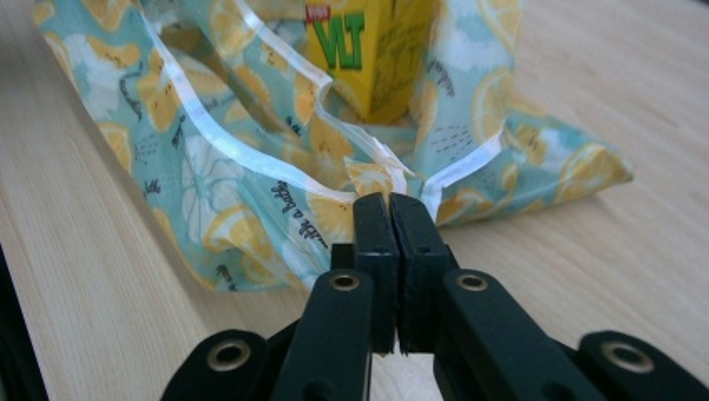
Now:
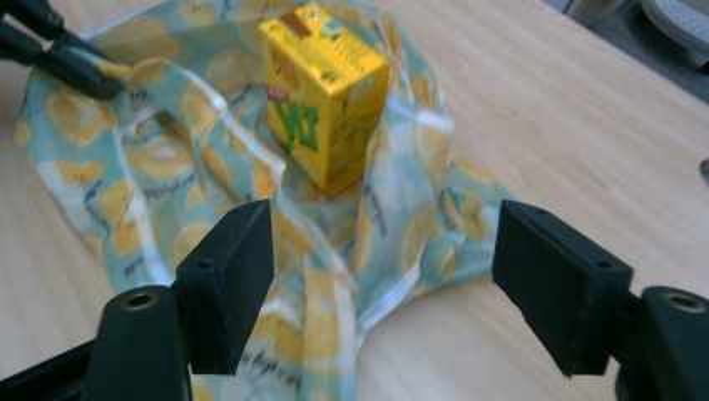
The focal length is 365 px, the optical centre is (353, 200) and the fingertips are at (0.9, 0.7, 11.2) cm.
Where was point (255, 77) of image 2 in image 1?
[289, 11]
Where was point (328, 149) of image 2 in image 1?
[374, 62]
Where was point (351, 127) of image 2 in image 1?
[398, 40]
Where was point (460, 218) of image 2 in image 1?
[517, 142]
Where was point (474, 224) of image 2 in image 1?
[532, 149]
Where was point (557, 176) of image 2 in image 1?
[617, 113]
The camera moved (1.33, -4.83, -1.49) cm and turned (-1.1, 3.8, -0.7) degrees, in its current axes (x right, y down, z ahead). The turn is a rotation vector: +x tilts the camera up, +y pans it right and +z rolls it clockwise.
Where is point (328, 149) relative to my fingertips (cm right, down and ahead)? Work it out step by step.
Same point in image 1: (374, 62)
Lens distortion: small
Without the rotation = (374, 62) rotated by (1.1, -3.8, 0.7) degrees = (352, 54)
Shift in y = 54 - 149 = -95 px
Pixels from centre = 54 - 200 = -146 px
Depth = (focal length * move down - pixels from centre * move ahead) / shift = (365 * (-4.83) - (-146) * (-1.49)) / (-95) = (-1762.95 - 217.54) / (-95) = -1980.49 / (-95) = 20.8 cm
Right of the camera = (x - centre x) * depth / focal length = (328 - 353) * 20.8 / 365 = -1.4 cm
Down from the camera = (y - centre y) * depth / focal length = (149 - 200) * 20.8 / 365 = -2.9 cm
Offset = (right, down, depth) - fingertips = (-1.4, -2.9, 20.8) - (0.9, 0.7, 11.2) = (-2.3, -3.6, 9.6) cm
Between the fingers? no
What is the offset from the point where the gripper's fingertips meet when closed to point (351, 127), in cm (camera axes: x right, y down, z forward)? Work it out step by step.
Same point in image 1: (398, 40)
Lens distortion: small
Without the rotation = (398, 40) rotated by (1.1, -3.8, 0.7) degrees = (376, 33)
Shift in y = 33 - 127 = -94 px
Pixels from centre = 33 - 200 = -167 px
Depth = (focal length * move down - pixels from centre * move ahead) / shift = (365 * (-4.83) - (-167) * (-1.49)) / (-94) = (-1762.95 - 248.83) / (-94) = -2011.78 / (-94) = 21.4 cm
Right of the camera = (x - centre x) * depth / focal length = (351 - 353) * 21.4 / 365 = -0.1 cm
Down from the camera = (y - centre y) * depth / focal length = (127 - 200) * 21.4 / 365 = -4.3 cm
Offset = (right, down, depth) - fingertips = (-0.1, -4.3, 21.4) - (0.9, 0.7, 11.2) = (-1.0, -5.0, 10.2) cm
Between the fingers? no
